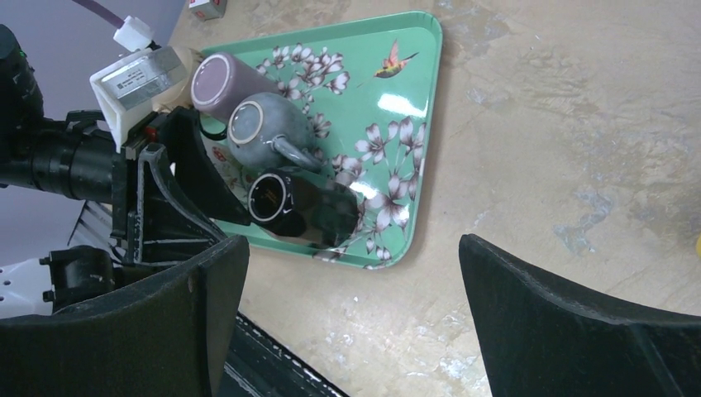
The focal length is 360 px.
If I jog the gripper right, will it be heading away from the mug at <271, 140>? yep
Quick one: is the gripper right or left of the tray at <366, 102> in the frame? left
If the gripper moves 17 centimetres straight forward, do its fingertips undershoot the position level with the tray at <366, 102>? yep
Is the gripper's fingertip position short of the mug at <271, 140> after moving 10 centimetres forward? yep
